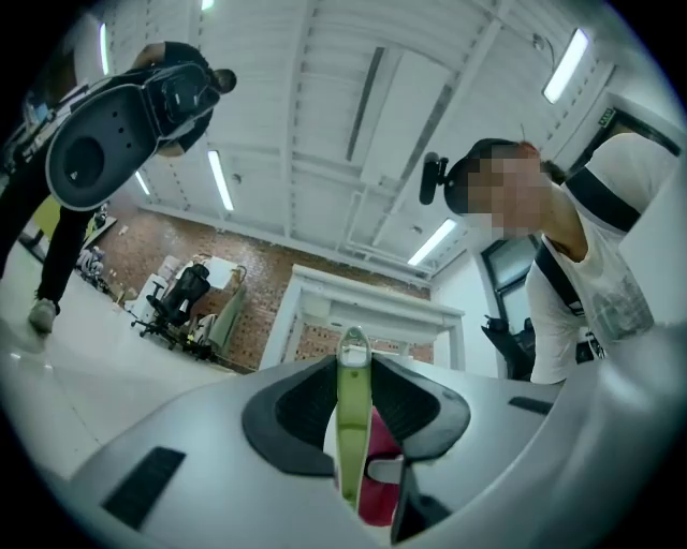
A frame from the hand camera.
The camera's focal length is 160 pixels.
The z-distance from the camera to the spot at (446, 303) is 3.01 metres.
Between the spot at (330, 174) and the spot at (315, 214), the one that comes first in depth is the spot at (330, 174).
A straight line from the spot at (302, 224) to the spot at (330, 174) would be 1.31 metres long.
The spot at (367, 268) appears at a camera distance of 3.46 metres.
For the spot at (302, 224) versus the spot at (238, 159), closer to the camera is the spot at (238, 159).
